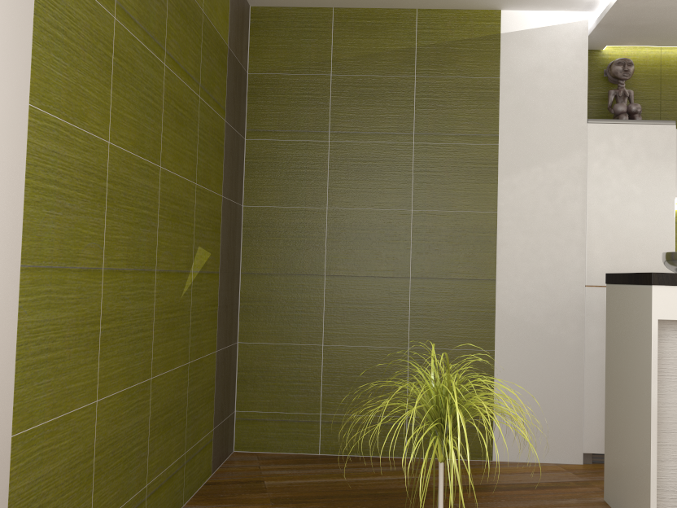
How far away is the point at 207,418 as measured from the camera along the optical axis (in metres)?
3.79

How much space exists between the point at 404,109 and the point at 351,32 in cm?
59

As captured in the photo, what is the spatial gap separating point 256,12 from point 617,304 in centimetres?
277

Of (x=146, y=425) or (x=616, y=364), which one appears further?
(x=616, y=364)

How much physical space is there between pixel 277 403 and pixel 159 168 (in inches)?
78.8

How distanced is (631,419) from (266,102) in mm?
2751

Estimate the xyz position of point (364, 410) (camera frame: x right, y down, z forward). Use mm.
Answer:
(161, 947, 4380)

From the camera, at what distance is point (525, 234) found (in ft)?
14.3

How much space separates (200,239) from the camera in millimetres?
3537

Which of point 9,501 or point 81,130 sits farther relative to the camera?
point 81,130

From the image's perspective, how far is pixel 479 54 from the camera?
14.4ft

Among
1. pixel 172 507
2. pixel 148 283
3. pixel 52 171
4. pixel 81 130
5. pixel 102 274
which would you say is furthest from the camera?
pixel 172 507

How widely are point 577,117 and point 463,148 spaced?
72 centimetres

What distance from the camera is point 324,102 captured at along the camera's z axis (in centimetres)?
446

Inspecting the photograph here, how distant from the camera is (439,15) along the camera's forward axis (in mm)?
4425

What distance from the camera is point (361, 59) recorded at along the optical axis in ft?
14.6

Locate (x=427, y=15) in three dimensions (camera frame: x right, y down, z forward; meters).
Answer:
(0.55, -1.48, 4.43)

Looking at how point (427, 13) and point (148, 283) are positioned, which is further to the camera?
point (427, 13)

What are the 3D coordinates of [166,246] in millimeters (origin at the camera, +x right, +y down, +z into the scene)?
(-710, -33, 3015)

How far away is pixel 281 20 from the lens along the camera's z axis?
4499 mm

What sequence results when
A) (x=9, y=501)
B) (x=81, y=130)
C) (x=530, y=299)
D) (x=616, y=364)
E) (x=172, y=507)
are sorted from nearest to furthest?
(x=9, y=501)
(x=81, y=130)
(x=172, y=507)
(x=616, y=364)
(x=530, y=299)

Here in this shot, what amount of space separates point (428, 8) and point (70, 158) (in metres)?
2.94

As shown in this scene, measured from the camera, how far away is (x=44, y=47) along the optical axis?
76.3 inches
